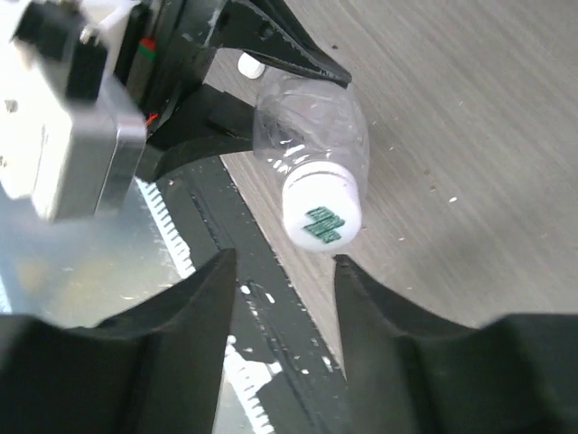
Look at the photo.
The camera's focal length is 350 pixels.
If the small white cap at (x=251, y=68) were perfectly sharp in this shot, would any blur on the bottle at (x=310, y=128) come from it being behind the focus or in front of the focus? in front of the focus
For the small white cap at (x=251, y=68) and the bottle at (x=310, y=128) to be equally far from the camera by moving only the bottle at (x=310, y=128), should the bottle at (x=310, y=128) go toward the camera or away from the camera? away from the camera
